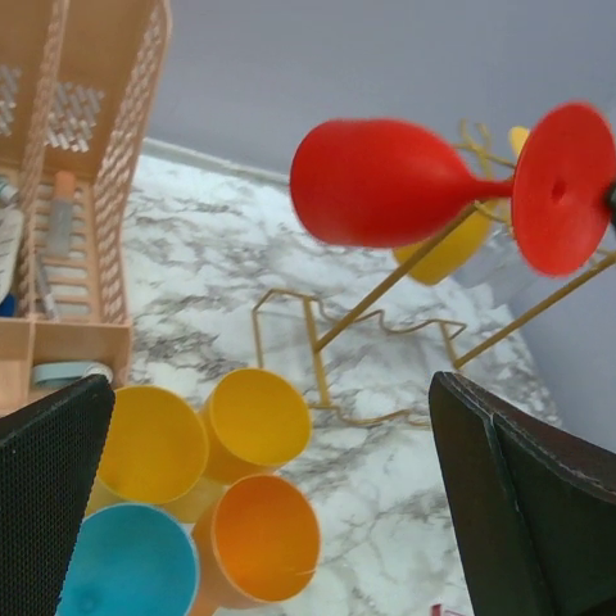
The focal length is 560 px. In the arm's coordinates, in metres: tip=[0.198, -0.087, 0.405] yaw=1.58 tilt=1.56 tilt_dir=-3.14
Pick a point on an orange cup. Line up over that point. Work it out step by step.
Orange cup: at (256, 531)
Spot straight below the gripper: below the image
Offset right in the image ~ 0.136 m
Offset up in the image ~ 0.065 m
Image right, in the arm's axes = (cos(yaw), sin(yaw)) = (cos(1.58), sin(1.58)) = (-0.009, 1.000)
Image up, in the arm's axes = (-sin(yaw), cos(yaw)) = (-1.000, -0.009)
Move = offset right * image right + offset up * image up = 0.136 * (-0.009, 1.000) + 0.065 * (-1.000, -0.009) = (-0.066, 0.135) m
Goal = tip + move = (0.198, -0.087) + (-0.066, 0.135) = (0.132, 0.048) m
Distance to move = sqrt((-0.066)**2 + 0.135**2) = 0.150 m
Lined up to begin with (within 0.02 m)? 0.150 >= 0.02, so no
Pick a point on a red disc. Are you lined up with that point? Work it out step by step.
Red disc: at (569, 166)
Spot straight below the gripper: below the image
Offset right in the image ~ 0.117 m
Offset up in the image ~ 0.119 m
Image right, in the arm's axes = (cos(yaw), sin(yaw)) = (cos(1.58), sin(1.58)) = (-0.009, 1.000)
Image up, in the arm's axes = (-sin(yaw), cos(yaw)) = (-1.000, -0.009)
Move = offset right * image right + offset up * image up = 0.117 * (-0.009, 1.000) + 0.119 * (-1.000, -0.009) = (-0.120, 0.116) m
Goal = tip + move = (0.198, -0.087) + (-0.120, 0.116) = (0.078, 0.029) m
Distance to move = sqrt((-0.120)**2 + 0.116**2) = 0.167 m
Lined up (within 0.02 m)? 0.167 >= 0.02, so no
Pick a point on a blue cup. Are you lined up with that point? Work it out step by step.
Blue cup: at (134, 570)
Spot straight below the gripper: below the image
Offset right in the image ~ 0.046 m
Offset up in the image ~ 0.027 m
Image right, in the arm's axes = (cos(yaw), sin(yaw)) = (cos(1.58), sin(1.58)) = (-0.009, 1.000)
Image up, in the arm's axes = (-sin(yaw), cos(yaw)) = (-1.000, -0.009)
Move = offset right * image right + offset up * image up = 0.046 * (-0.009, 1.000) + 0.027 * (-1.000, -0.009) = (-0.027, 0.046) m
Goal = tip + move = (0.198, -0.087) + (-0.027, 0.046) = (0.171, -0.041) m
Distance to move = sqrt((-0.027)**2 + 0.046**2) = 0.053 m
Lined up (within 0.02 m)? 0.053 >= 0.02, so no
